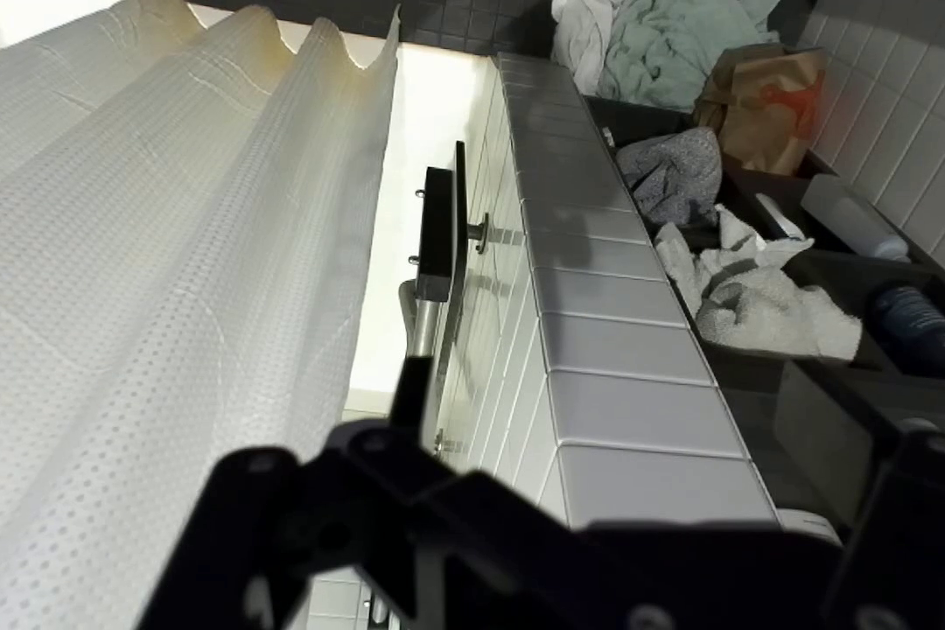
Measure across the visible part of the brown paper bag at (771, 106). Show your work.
Actual size ≈ 20.1 cm
Opposite edges: (701, 94), (815, 114)
Size in the image = √((815 − 701)² + (114 − 94)²) = 116 px
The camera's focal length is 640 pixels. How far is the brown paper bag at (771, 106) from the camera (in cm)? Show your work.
Depth = focal length × actual size / size in the image = 640 × 20.1 / 116 = 110.9 cm
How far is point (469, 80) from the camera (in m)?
1.28
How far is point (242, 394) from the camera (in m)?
0.53
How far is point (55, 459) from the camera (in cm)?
39.1
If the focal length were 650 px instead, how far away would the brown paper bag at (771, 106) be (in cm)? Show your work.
Depth = focal length × actual size / size in the image = 650 × 20.1 / 116 = 112.6 cm
